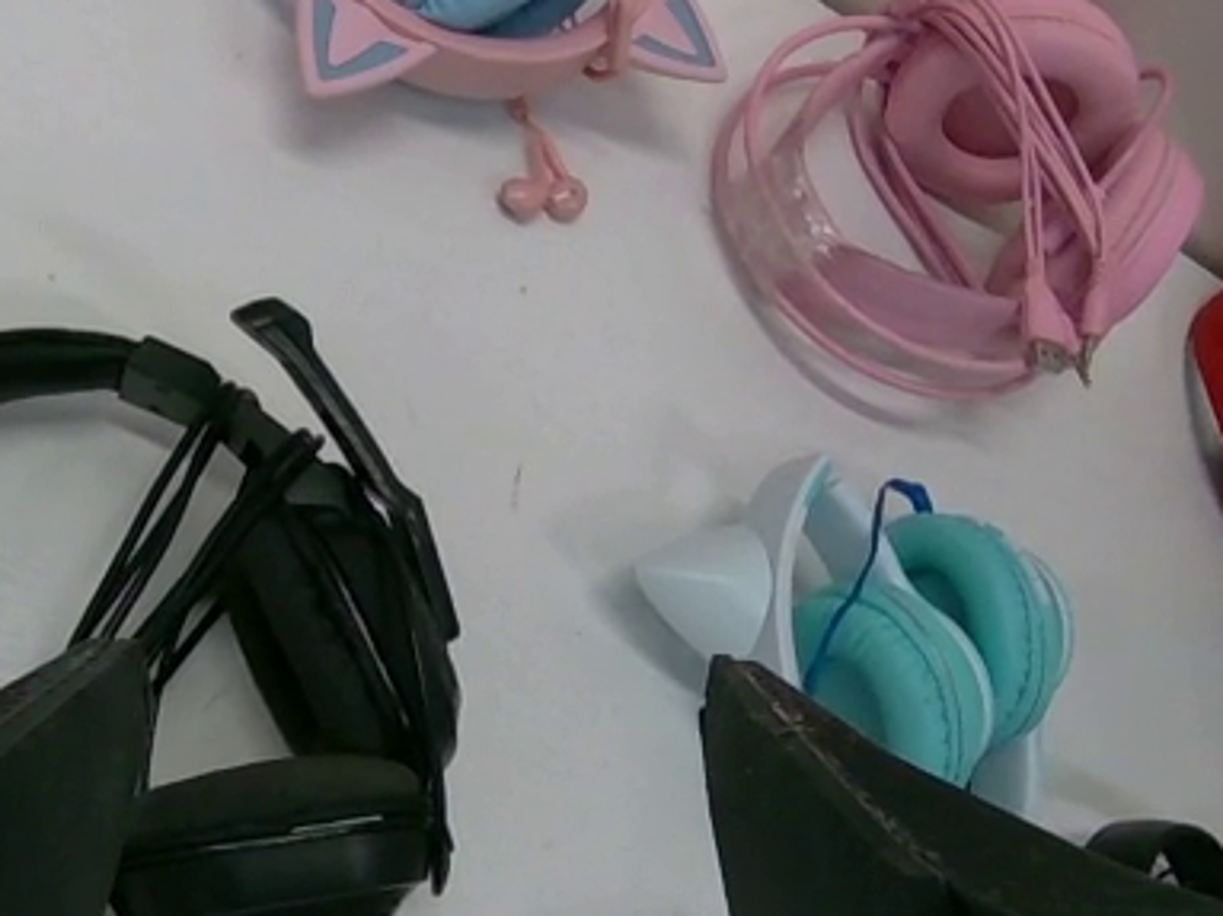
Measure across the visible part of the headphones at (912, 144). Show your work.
Actual size ≈ 18.7 cm
Opposite edges: (779, 48), (1134, 304)
Size in pixels = √((1134 - 779)² + (304 - 48)²) = 438 px
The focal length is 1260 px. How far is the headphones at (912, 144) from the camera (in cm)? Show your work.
Distance from the camera = focal length · actual size / size in pixels = 1260 · 18.7 / 438 = 53.8 cm
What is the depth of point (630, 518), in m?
0.465
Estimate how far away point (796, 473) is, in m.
0.439
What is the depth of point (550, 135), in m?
0.499
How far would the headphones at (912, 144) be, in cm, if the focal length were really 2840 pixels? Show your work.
Distance from the camera = focal length · actual size / size in pixels = 2840 · 18.7 / 438 = 121.3 cm
